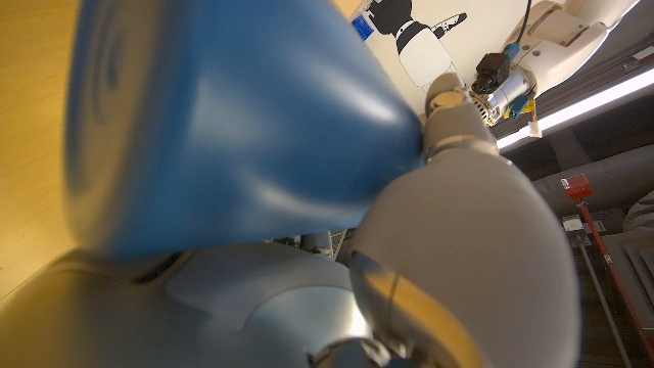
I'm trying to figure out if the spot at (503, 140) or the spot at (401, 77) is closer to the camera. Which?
the spot at (503, 140)
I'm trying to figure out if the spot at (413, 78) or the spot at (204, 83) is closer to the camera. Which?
the spot at (204, 83)
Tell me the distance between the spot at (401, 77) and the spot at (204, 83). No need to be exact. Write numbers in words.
four hundred twenty centimetres
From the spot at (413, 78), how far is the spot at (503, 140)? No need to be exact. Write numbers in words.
one hundred sixty-three centimetres
